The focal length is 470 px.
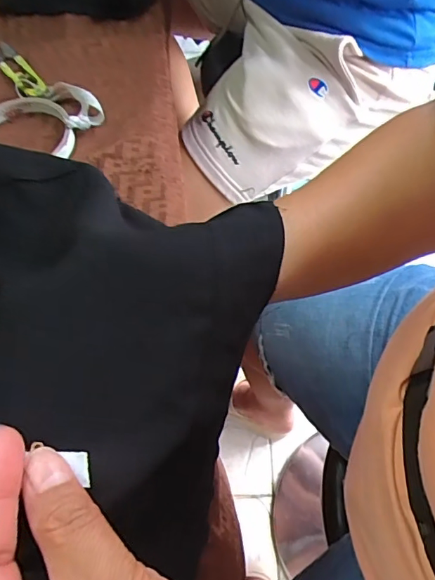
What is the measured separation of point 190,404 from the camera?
0.647 feet

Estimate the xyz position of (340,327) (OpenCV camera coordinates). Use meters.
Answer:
(0.121, 0.037, 0.456)

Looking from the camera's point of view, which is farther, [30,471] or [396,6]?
[396,6]

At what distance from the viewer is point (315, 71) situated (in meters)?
0.58

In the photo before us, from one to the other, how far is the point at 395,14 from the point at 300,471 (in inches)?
31.82

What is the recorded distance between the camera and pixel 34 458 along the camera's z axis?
0.523 ft

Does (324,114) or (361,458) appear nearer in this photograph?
(361,458)

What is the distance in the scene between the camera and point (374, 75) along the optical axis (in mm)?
588

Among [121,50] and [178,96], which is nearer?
[121,50]

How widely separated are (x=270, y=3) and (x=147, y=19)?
23.3 centimetres

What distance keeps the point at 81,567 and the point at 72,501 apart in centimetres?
2.1

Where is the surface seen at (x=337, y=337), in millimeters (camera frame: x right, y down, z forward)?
(118, 46, 455)

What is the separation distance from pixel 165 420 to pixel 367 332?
0.30 metres

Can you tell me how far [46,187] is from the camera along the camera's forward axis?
1.157ft

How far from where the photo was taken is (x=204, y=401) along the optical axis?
0.669 ft

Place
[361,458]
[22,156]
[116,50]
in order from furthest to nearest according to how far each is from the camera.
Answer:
1. [116,50]
2. [22,156]
3. [361,458]

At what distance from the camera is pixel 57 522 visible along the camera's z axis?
145 millimetres

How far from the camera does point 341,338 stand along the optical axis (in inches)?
17.81

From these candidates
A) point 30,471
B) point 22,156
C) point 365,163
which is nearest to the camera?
point 30,471

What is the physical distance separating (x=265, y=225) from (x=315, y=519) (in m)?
0.80

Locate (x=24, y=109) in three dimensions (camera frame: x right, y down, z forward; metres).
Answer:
(-0.170, -0.160, 0.424)

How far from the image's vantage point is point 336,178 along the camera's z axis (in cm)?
27.3

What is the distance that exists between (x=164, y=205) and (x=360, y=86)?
36.0cm
